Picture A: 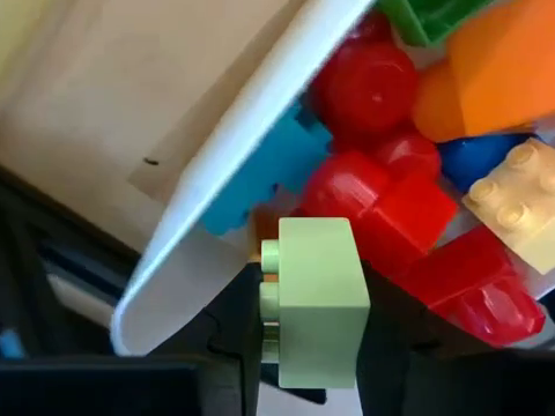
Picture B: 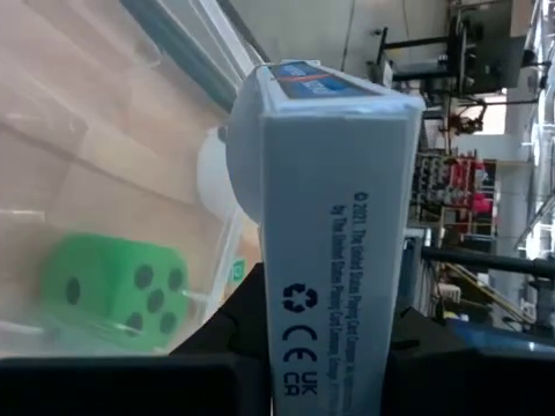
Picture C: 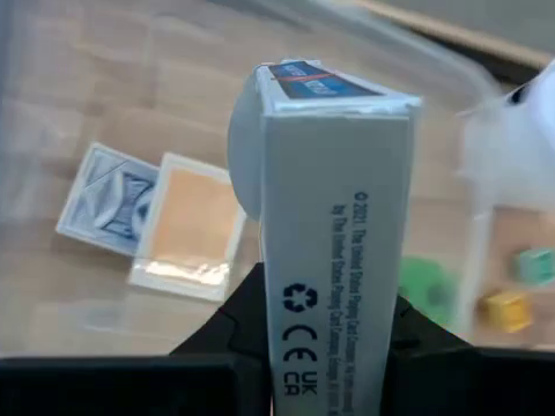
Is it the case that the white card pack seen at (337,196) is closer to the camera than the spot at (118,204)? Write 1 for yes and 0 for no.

1

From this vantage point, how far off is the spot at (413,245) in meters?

0.36 m.

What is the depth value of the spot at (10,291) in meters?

0.26 m.

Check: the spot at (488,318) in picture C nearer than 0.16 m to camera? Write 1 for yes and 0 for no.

0

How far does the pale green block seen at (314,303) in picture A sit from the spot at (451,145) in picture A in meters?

0.09 m.

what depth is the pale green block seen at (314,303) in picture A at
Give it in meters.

0.08 m.

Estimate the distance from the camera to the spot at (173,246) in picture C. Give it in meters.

0.26 m.

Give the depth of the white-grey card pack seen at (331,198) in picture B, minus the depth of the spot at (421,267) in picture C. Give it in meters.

-0.22 m.

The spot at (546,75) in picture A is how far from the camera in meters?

0.10 m.

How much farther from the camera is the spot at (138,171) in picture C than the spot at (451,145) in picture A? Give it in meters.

0.12 m.

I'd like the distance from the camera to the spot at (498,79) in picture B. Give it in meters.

2.82 m.

